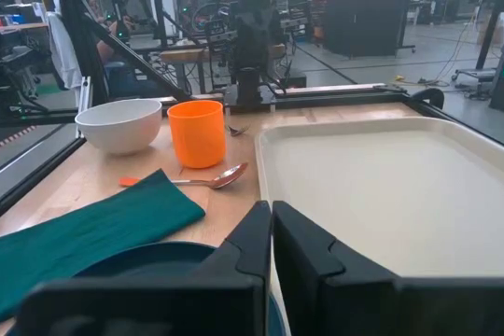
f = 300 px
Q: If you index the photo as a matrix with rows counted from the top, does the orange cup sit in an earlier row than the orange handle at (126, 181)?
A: yes
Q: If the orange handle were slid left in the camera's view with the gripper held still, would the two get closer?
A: no
